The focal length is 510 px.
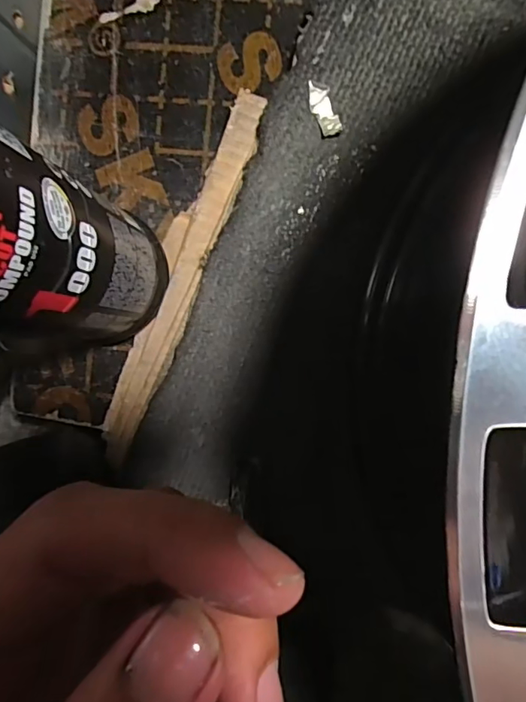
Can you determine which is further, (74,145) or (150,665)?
(74,145)

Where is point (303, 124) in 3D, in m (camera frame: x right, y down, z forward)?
(0.023, -0.132, 0.296)

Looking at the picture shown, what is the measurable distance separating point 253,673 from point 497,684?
4.7cm

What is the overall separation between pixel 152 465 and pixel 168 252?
134 millimetres

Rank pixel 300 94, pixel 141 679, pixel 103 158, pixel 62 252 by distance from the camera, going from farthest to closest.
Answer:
pixel 103 158 > pixel 300 94 > pixel 62 252 > pixel 141 679

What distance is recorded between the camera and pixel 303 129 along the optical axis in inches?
11.66

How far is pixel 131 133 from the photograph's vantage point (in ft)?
1.073

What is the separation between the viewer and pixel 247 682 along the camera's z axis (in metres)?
0.096

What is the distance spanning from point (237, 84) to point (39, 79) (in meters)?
0.130

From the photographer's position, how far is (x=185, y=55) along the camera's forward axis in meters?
0.321

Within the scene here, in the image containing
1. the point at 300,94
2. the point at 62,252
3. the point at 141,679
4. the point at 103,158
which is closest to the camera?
the point at 141,679

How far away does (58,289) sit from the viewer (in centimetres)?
19.5

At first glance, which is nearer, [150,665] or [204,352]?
[150,665]

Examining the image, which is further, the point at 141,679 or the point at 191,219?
the point at 191,219

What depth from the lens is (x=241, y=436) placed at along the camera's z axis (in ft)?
1.013

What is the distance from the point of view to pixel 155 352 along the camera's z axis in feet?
1.034

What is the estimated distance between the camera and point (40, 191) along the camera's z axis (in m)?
0.173

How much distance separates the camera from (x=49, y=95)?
0.331 meters

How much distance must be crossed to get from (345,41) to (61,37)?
0.183 m

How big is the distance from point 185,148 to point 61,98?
89mm

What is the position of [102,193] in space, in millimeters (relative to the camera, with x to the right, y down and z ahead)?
(-103, -101, 326)

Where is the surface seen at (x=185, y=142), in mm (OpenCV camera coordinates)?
(-49, -132, 323)

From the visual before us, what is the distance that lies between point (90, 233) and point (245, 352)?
12.5 centimetres
